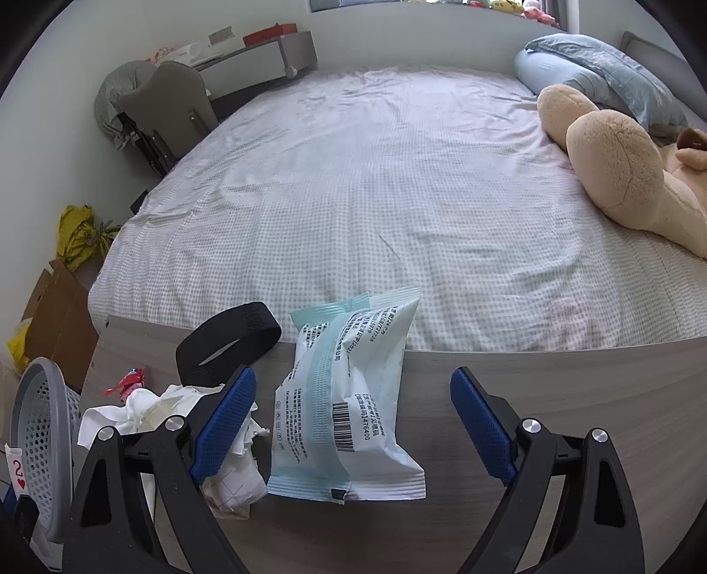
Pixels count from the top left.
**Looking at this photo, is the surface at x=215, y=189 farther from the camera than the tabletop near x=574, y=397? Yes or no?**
yes

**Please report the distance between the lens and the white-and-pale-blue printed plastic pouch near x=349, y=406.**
9.8 cm

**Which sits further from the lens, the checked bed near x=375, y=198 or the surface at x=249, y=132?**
the surface at x=249, y=132

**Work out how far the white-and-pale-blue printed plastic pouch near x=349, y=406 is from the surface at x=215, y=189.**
52.9 cm

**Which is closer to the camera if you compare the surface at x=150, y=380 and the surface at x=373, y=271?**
the surface at x=150, y=380

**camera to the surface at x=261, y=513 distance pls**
10.3 cm

